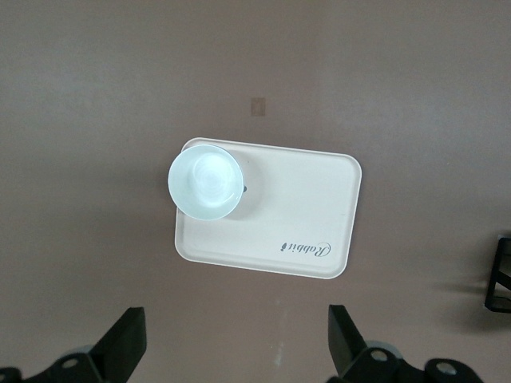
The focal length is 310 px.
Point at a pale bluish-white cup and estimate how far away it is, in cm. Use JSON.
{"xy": [206, 185], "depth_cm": 52.6}
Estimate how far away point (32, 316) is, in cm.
60.7
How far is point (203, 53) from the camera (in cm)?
50.6
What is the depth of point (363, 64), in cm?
49.3
